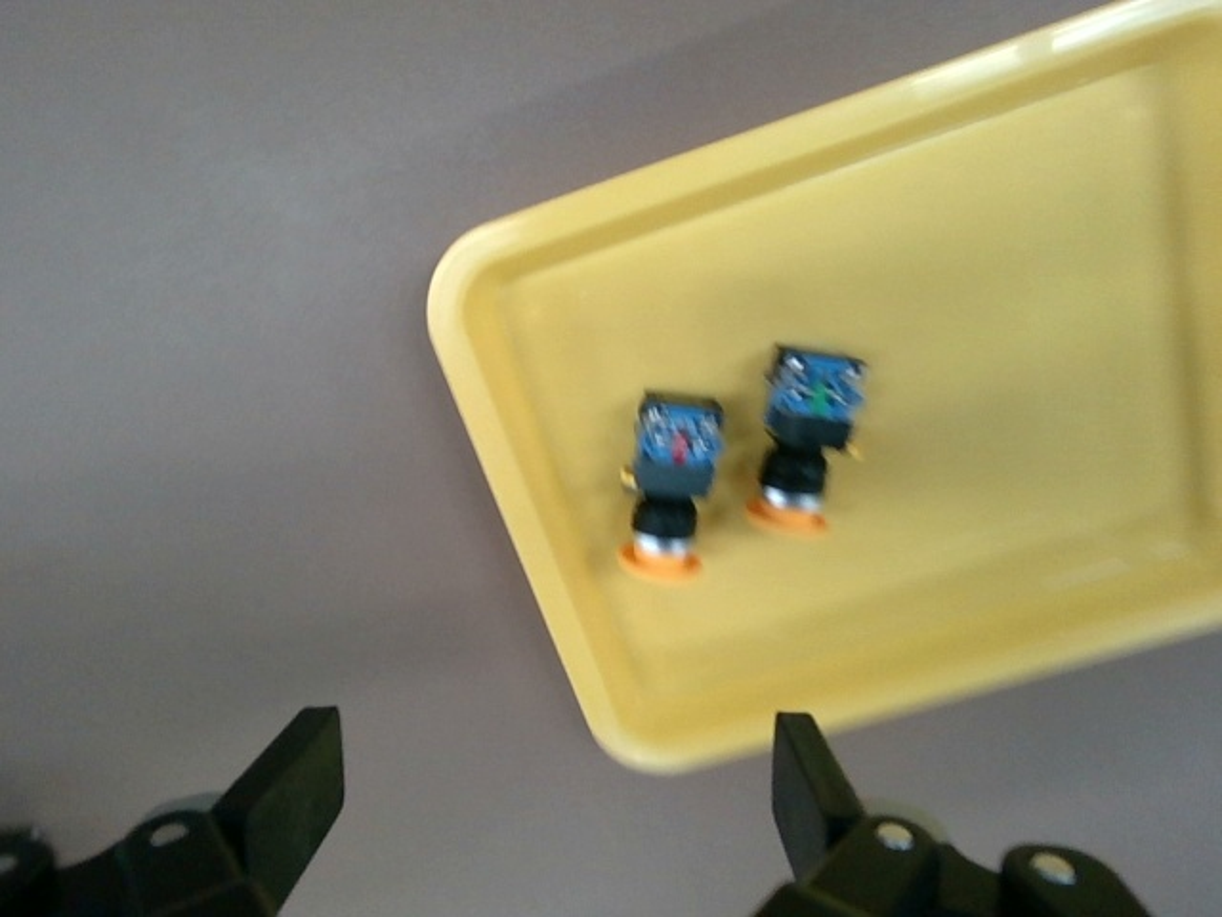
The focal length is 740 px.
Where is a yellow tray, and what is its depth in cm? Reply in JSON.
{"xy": [573, 631], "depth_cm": 34.8}
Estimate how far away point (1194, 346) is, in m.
0.324
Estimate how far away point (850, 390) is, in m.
0.308
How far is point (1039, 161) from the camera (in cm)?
30.3
